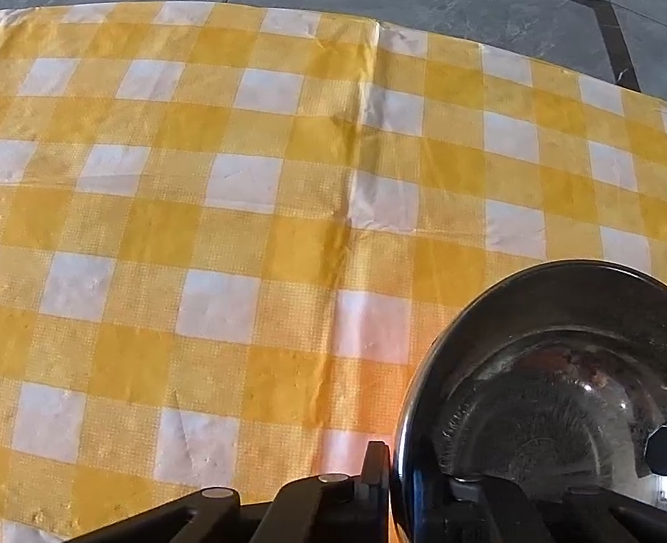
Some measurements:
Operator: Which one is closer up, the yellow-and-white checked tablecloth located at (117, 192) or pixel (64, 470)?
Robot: pixel (64, 470)
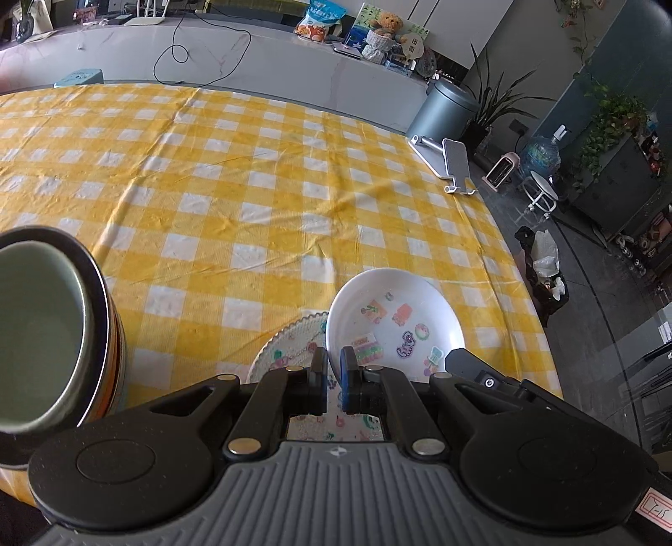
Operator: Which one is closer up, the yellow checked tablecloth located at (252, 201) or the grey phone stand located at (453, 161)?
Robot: the yellow checked tablecloth
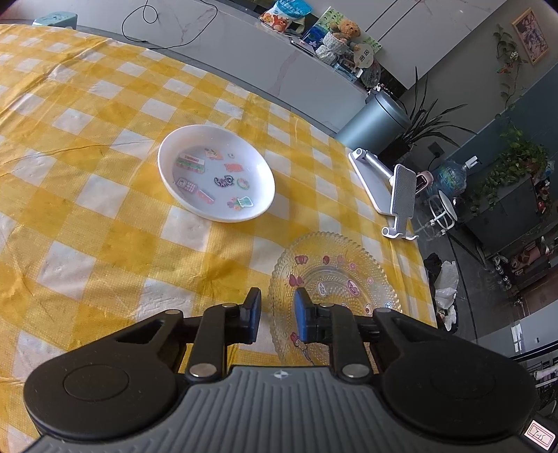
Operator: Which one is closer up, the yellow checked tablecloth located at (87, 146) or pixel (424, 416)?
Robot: pixel (424, 416)
